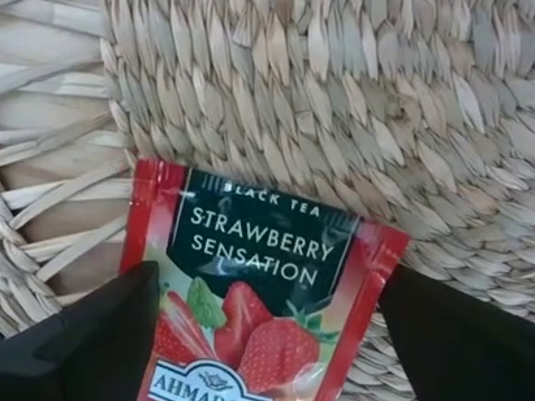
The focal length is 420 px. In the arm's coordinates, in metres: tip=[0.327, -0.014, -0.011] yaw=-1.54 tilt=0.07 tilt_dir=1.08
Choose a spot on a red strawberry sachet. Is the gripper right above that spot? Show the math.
Red strawberry sachet: pixel (249, 311)
Going straight down, the gripper lands at: (271, 274)
Error right in the picture ≈ -0.005 m
Error up in the picture ≈ 0.000 m
Picture right, in the arm's axes = (cos(yaw), sin(yaw)) = (cos(-1.54), sin(-1.54)) = (0.031, -1.000)
Picture up, in the arm's axes = (-sin(yaw), cos(yaw)) = (1.000, 0.031)
Move = error right × picture right + error up × picture up = -0.005 × (0.031, -1.000) + 0.000 × (1.000, 0.031) = (0.000, 0.005) m
Goal = tip + move = (0.327, -0.014) + (0.000, 0.005) = (0.327, -0.009) m
Distance to move = √(0.000² + 0.005²) = 0.005 m
Lined up (within 0.02 m)? 0.005 < 0.02, so yes
